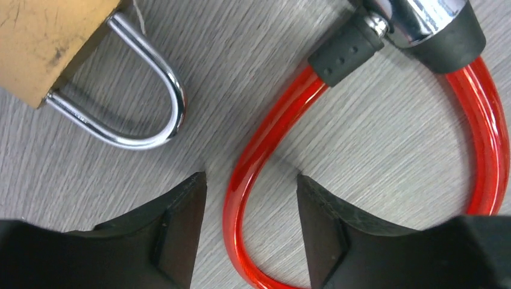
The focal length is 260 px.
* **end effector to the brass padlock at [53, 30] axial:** 11 millimetres.
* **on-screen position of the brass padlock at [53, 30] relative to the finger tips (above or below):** Above.
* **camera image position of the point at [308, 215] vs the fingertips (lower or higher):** Lower.
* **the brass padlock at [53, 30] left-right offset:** Left: 70 millimetres.
